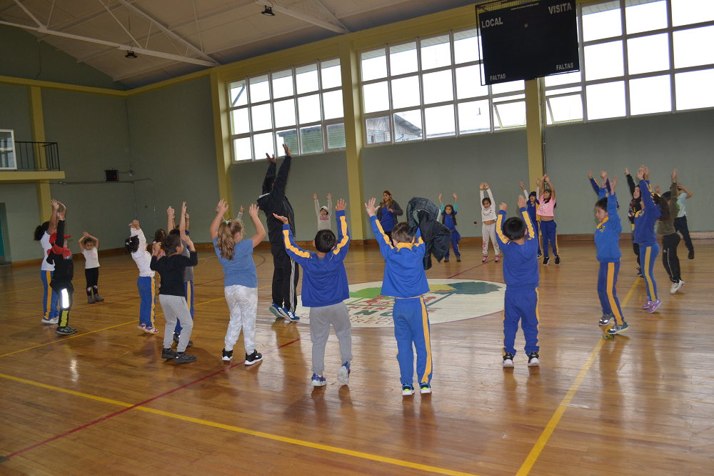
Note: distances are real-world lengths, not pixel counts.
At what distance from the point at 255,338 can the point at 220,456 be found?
2990 mm

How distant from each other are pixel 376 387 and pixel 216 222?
2.21 metres

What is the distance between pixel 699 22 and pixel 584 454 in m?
13.7

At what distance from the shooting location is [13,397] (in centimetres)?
476

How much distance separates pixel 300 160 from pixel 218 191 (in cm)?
408

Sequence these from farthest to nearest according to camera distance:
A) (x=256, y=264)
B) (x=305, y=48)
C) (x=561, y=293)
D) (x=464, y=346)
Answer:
(x=305, y=48) > (x=256, y=264) > (x=561, y=293) > (x=464, y=346)

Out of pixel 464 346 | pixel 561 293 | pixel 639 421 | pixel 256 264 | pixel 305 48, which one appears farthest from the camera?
pixel 305 48

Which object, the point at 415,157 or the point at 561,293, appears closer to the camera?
the point at 561,293

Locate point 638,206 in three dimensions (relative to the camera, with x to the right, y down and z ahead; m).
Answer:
(4.24, -0.48, 7.66)

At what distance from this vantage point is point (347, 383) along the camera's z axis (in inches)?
175

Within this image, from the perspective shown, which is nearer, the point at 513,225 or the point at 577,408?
the point at 577,408

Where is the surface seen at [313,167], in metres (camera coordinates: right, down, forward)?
(-1.58, -2.52, 18.27)

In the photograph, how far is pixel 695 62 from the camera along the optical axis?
12.7 m

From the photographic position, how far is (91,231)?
2127 centimetres

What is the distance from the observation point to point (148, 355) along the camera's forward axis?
5.94 metres

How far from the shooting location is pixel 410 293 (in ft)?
13.0

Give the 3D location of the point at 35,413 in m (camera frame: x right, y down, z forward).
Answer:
(-2.75, 1.50, 4.34)

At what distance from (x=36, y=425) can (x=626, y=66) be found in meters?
14.8

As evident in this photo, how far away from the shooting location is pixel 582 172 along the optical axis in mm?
14086

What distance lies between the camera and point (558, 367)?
4.46 meters

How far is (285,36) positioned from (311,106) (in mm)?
2495

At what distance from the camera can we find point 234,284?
5.09 m

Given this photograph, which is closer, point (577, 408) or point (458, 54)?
point (577, 408)
